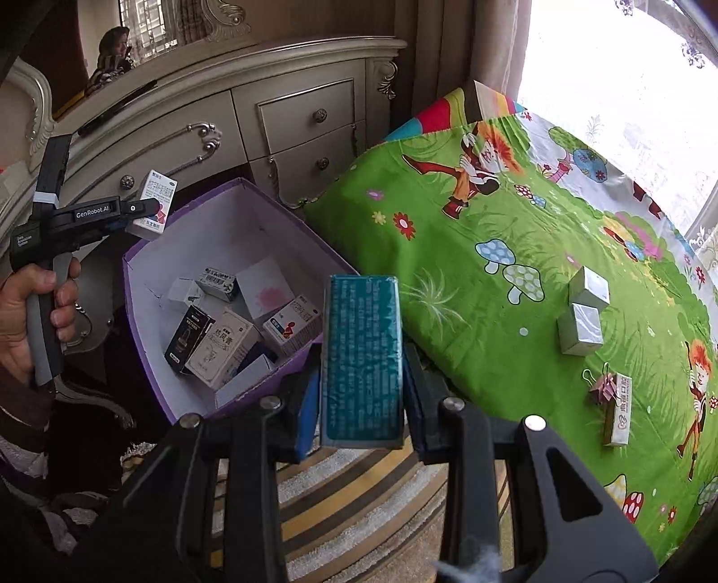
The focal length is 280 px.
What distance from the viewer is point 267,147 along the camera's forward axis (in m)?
0.442

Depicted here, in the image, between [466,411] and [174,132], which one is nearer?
[466,411]

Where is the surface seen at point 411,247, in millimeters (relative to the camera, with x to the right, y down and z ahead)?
(53, -33, 299)

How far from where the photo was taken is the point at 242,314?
0.372 metres

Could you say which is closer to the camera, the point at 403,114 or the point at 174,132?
the point at 174,132

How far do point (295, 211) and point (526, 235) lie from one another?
18.00 inches

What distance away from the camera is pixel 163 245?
35.8 cm

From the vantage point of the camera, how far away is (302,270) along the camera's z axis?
0.418m

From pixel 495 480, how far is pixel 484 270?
266 mm

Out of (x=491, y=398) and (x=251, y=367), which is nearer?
(x=491, y=398)

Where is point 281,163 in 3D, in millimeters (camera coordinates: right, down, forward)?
(-157, -220, 481)

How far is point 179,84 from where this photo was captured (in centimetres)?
26.0

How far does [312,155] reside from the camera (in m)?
0.513

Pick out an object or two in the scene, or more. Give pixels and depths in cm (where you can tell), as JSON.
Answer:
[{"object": "teal box", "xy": [362, 354], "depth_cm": 9.6}, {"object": "striped cushion", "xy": [350, 502], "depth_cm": 12.0}, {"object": "cream dresser", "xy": [292, 117], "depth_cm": 42.4}, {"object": "long white box", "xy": [618, 411]}, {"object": "green bedspread", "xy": [471, 314], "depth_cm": 25.2}]

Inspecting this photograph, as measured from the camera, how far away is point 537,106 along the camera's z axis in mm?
492

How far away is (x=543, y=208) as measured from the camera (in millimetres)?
366

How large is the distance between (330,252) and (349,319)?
8.00 inches

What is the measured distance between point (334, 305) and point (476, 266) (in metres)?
0.227
